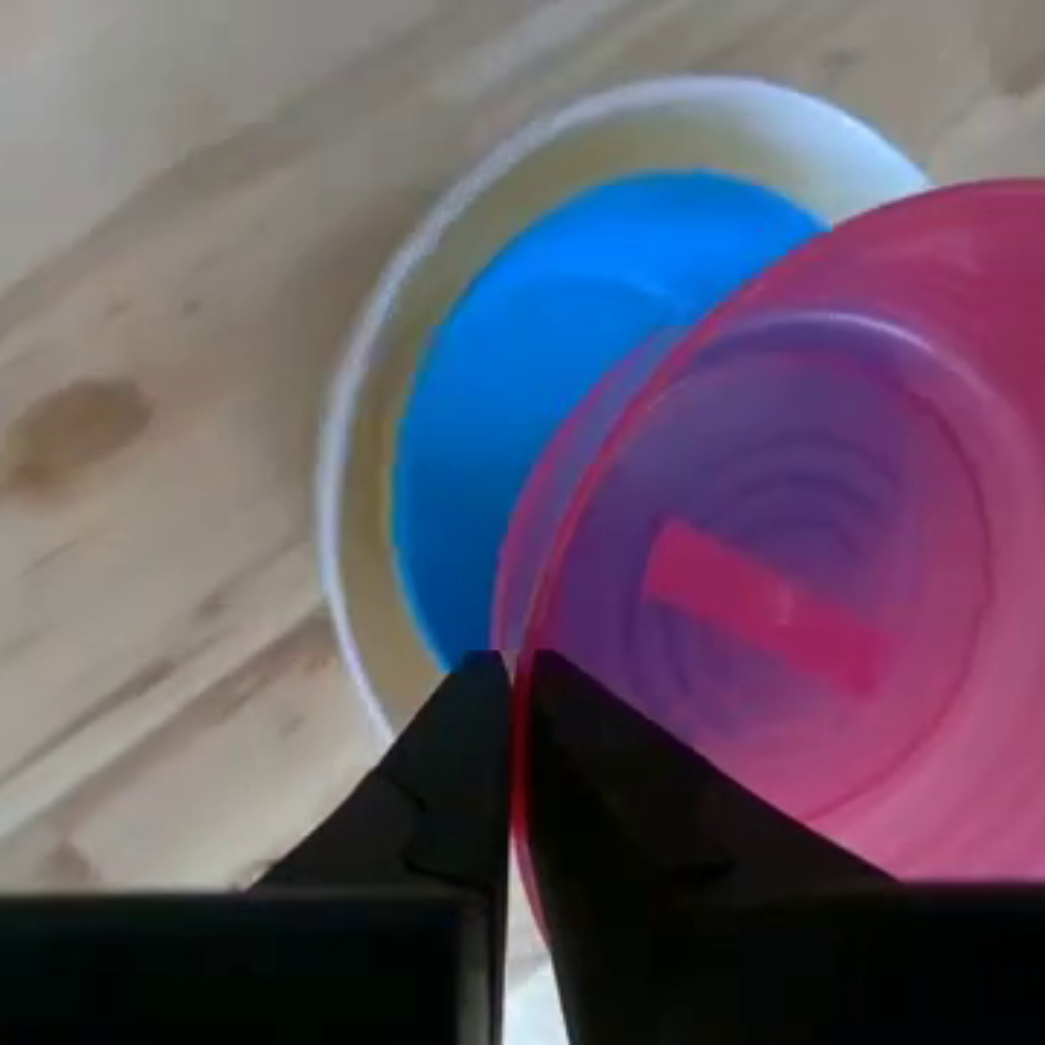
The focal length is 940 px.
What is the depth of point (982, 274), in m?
0.127
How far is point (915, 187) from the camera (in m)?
0.190
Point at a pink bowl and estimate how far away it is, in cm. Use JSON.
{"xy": [927, 532], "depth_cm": 15.1}
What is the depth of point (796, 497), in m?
0.146
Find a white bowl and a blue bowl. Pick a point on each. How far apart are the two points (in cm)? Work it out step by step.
White bowl: at (747, 129), depth ≈ 17.5 cm
Blue bowl: at (637, 256), depth ≈ 17.5 cm
Offset in the image plane ≈ 3.2 cm
Depth offset = 17.5 − 17.5 = 0.0 cm
Straight-line distance = √(offset in the image plane² + depth offset²) = √(3.2² + 0.0²) = 3.2 cm
